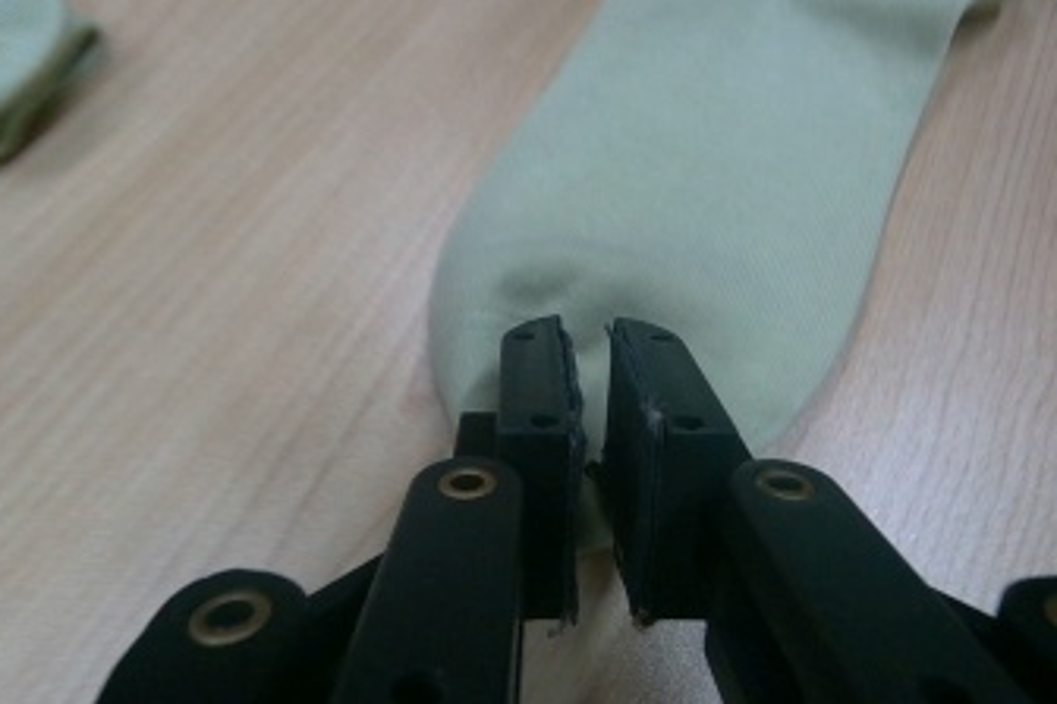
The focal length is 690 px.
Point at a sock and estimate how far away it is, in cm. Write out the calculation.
Position in the image: (677, 205)
Endpoints: (541, 100), (868, 261)
Size in the image = √((868 − 541)² + (261 − 100)²) = 364 px
Physical size ≈ 7.5 cm
Depth = focal length × physical size / size in the image = 690 × 7.5 / 364 = 14.2 cm
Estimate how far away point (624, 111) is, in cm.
14.5
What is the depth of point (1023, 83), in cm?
15.4
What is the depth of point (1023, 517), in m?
0.107
